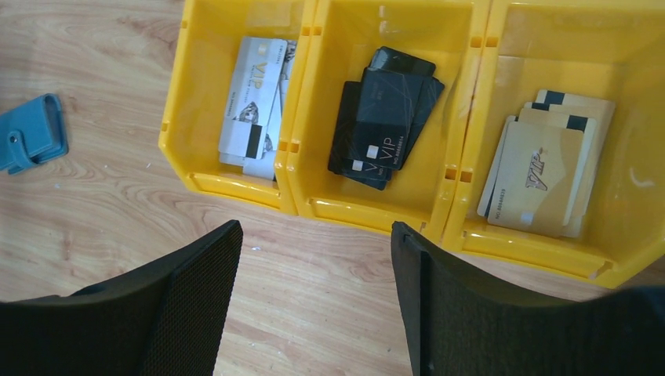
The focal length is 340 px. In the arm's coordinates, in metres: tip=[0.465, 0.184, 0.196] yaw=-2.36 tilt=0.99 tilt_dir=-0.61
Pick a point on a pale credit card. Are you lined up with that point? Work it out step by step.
Pale credit card: pixel (541, 148)
Spot straight below the gripper: (366, 225)
Offset right in the picture ~ 0.138 m
Offset up in the picture ~ 0.061 m
Picture right, in the arm's axes = (cos(yaw), sin(yaw)) = (cos(-2.36), sin(-2.36)) = (-0.710, -0.704)
Picture up, in the arm's axes = (-sin(yaw), cos(yaw)) = (0.704, -0.710)
Move = offset right * picture right + offset up * picture up = 0.138 * (-0.710, -0.704) + 0.061 * (0.704, -0.710) = (-0.055, -0.140) m
Target = tip + move = (0.465, 0.184) + (-0.055, -0.140) = (0.410, 0.044) m
Distance to move = sqrt((-0.055)**2 + (-0.140)**2) = 0.150 m
Lined up (within 0.02 m)? 0.150 >= 0.02, so no
